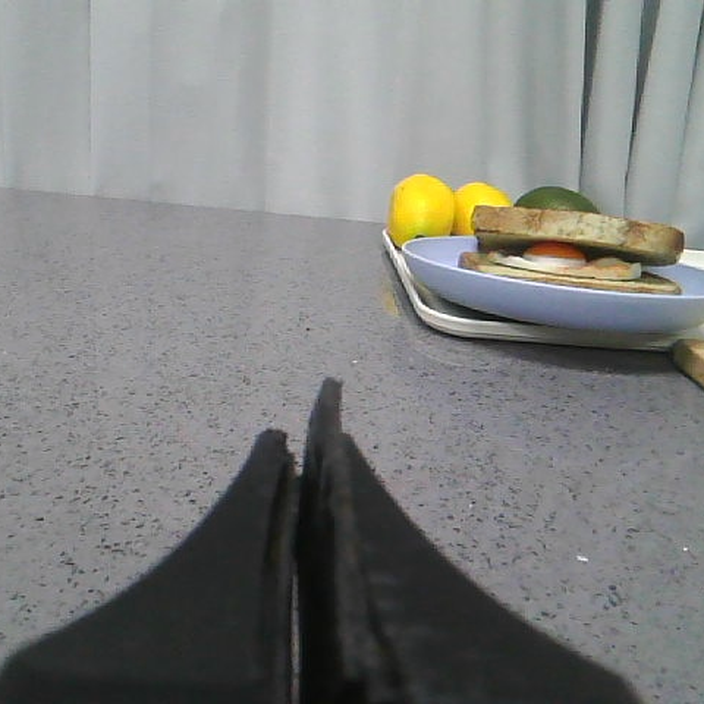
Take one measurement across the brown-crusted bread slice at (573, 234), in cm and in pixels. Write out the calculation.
Actual size ≈ 13.9 cm
Opposite edges: (472, 224), (683, 245)
Apparent size = √((683 - 472)² + (245 - 224)²) = 212 px
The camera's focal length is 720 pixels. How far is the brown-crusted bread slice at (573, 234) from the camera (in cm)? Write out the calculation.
Depth = focal length × actual size / apparent size = 720 × 13.9 / 212 = 47.2 cm
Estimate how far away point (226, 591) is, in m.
0.071
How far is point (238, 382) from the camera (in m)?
0.382
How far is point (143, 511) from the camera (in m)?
0.270
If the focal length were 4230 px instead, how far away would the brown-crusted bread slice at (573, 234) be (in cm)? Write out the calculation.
Depth = focal length × actual size / apparent size = 4230 × 13.9 / 212 = 277.3 cm
